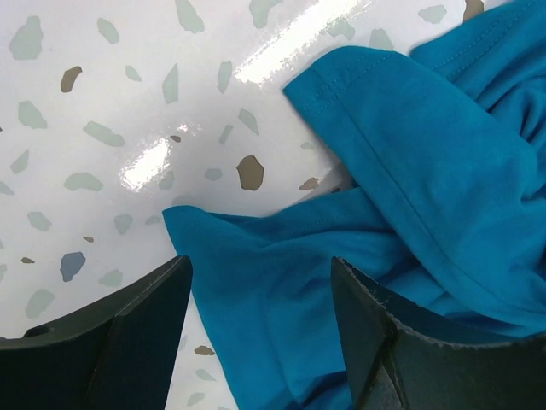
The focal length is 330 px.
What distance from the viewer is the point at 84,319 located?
0.260ft

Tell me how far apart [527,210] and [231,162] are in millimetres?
140

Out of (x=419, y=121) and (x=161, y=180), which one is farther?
(x=161, y=180)

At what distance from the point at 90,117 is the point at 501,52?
201mm

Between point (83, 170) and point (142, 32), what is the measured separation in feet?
0.241

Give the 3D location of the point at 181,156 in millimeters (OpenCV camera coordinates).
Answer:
(-50, -26, 172)

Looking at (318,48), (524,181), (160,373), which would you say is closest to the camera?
(160,373)

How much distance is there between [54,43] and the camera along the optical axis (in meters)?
0.149

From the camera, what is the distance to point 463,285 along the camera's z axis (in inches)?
5.84

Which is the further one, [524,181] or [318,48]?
[318,48]

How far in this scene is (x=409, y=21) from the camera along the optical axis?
0.549 feet

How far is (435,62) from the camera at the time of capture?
0.552 ft

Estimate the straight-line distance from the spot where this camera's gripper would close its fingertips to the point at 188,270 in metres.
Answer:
0.031

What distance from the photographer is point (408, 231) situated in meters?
0.154

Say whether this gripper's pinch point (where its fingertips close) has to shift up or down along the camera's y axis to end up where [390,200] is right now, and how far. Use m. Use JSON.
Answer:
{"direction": "up", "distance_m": 0.028}

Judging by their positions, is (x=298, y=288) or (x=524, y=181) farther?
(x=298, y=288)

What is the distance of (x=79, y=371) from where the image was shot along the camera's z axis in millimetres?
63

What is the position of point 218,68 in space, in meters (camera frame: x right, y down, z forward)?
(-0.029, -0.068, 0.162)

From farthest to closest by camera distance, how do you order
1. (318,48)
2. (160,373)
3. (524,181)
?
(318,48), (524,181), (160,373)

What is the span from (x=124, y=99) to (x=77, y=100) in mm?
22

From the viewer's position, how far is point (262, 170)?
0.180m

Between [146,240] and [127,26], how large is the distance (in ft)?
0.347

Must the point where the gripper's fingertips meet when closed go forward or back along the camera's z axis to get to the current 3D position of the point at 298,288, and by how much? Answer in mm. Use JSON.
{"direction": "forward", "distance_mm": 28}

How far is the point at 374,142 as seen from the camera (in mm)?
156

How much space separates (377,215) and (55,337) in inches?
5.64

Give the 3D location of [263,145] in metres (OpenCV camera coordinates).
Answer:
(-0.008, -0.033, 0.176)

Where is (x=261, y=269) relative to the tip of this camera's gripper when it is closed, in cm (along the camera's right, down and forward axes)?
(-0.1, 0.8, 2.5)
